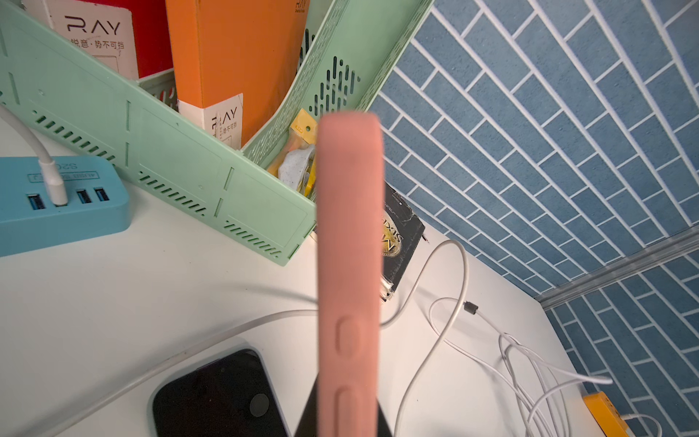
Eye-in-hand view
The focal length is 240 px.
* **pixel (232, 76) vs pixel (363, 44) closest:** Pixel (232, 76)
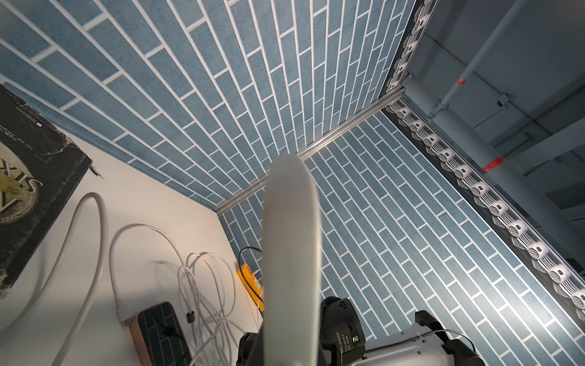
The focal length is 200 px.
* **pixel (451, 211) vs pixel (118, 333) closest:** Pixel (118, 333)
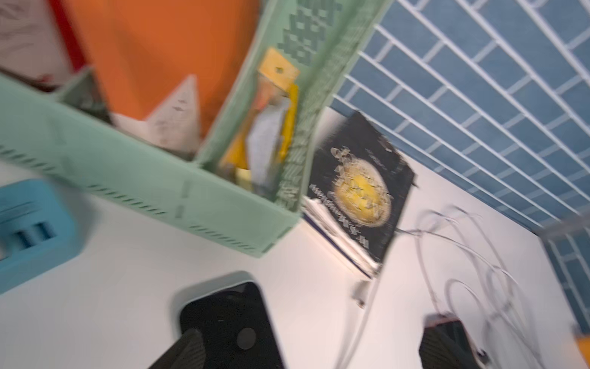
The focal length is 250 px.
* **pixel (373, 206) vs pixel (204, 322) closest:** Pixel (204, 322)
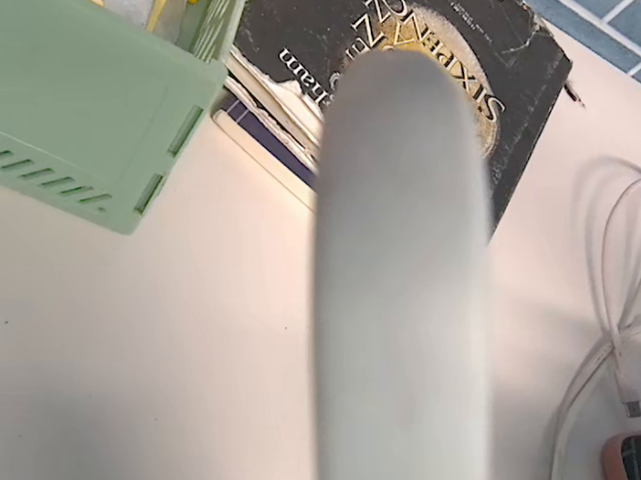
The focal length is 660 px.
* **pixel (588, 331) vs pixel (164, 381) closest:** Pixel (164, 381)
